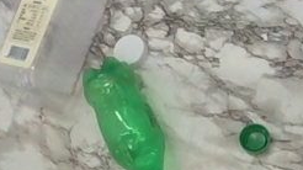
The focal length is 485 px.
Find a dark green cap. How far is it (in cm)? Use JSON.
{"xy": [254, 139], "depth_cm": 48.9}
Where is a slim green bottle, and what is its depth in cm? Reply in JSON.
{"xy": [128, 125], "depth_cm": 49.7}
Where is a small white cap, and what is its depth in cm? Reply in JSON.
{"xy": [131, 51], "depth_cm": 56.8}
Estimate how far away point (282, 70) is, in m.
0.50
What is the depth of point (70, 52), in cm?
56.7
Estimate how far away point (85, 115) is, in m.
0.58
